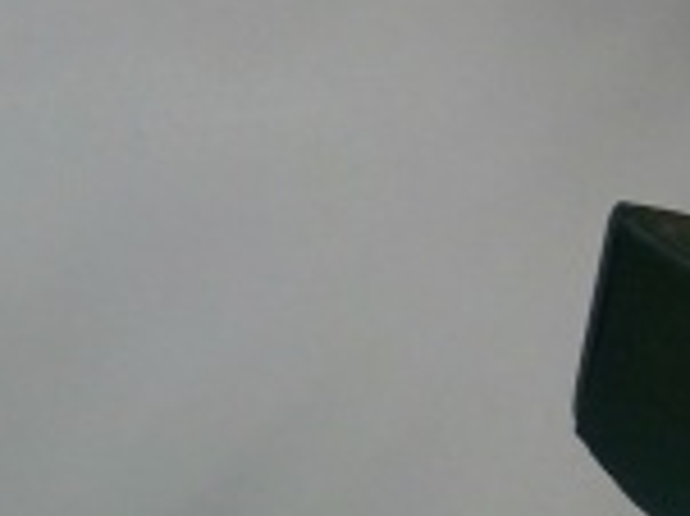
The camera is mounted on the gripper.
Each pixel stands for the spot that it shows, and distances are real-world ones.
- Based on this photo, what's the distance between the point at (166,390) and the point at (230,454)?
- 1.9 centimetres
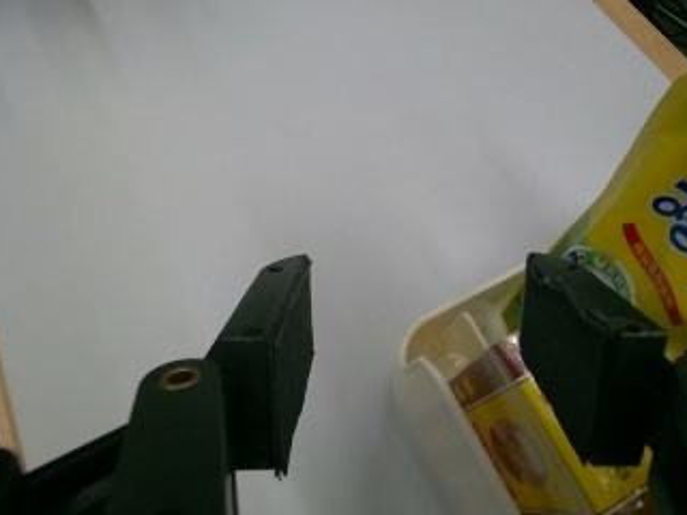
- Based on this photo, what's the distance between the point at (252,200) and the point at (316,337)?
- 9.3 centimetres
